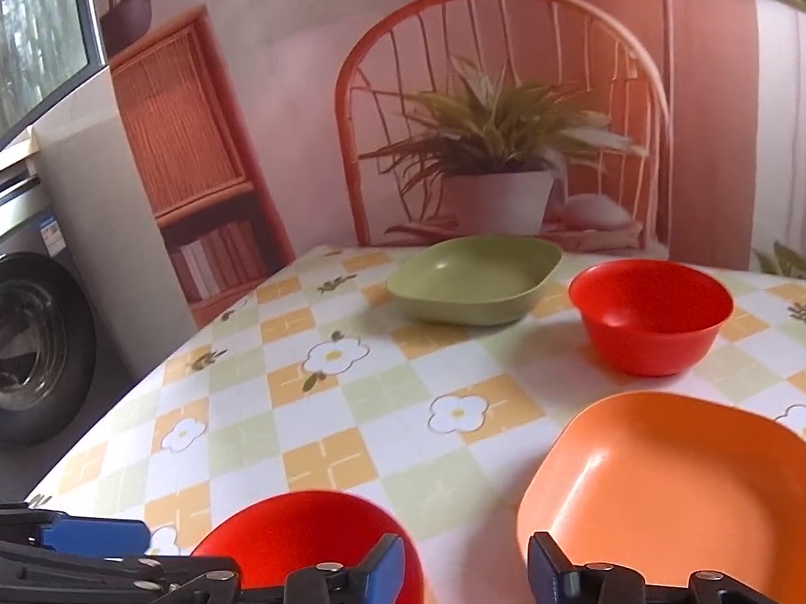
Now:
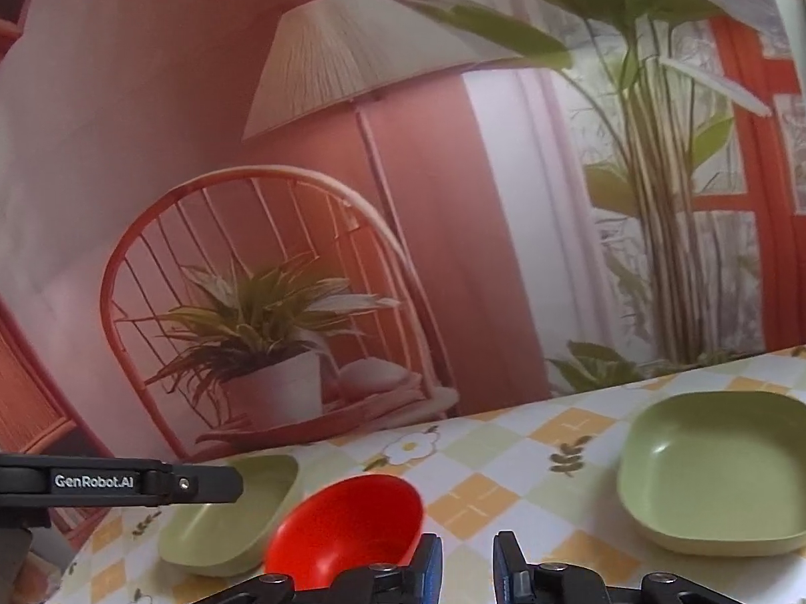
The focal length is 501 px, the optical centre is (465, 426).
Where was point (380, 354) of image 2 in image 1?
[612, 195]
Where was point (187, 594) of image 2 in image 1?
[413, 338]
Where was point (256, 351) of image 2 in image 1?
[493, 155]
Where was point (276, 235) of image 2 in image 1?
[558, 58]
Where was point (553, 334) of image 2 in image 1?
[764, 230]
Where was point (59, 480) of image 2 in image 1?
moved
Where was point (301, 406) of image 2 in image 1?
[518, 220]
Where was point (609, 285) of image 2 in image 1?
out of view
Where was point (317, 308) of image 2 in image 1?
[571, 134]
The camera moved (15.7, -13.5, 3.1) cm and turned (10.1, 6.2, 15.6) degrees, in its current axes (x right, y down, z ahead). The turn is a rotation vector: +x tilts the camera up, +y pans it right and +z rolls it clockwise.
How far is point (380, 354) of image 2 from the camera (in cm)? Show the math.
Match in image 1: (612, 195)
Lens distortion: too large to triangulate
Estimated depth ≈ 60.3 cm
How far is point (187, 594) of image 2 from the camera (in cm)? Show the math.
Match in image 1: (413, 338)
Lens distortion: too large to triangulate
Estimated depth ≈ 38.8 cm
